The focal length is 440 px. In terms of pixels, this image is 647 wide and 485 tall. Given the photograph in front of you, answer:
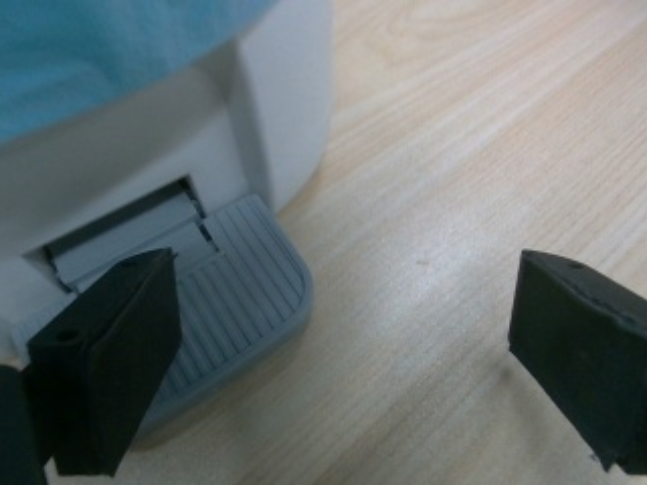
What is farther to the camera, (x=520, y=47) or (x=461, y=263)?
(x=520, y=47)

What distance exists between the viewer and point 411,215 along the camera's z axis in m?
0.138

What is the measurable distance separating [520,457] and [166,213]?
99mm

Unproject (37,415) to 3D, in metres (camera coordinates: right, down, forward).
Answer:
(-0.040, 0.024, 0.060)

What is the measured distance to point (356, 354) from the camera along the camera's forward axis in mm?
114

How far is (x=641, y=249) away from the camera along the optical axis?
0.417 feet

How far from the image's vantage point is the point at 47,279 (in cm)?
8.9

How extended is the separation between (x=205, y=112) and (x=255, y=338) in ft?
0.172

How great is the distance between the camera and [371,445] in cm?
10.2

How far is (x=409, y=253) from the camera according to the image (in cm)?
13.0

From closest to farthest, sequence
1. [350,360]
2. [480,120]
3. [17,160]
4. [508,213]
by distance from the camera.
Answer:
[17,160]
[350,360]
[508,213]
[480,120]

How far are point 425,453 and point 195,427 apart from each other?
0.055 metres

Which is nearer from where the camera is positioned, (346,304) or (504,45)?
(346,304)

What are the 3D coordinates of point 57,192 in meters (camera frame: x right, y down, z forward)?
(-0.056, -0.010, 0.090)

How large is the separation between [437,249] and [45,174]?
0.101 metres

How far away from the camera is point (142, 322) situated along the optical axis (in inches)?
2.91

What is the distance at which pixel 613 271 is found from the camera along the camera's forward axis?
0.124 meters
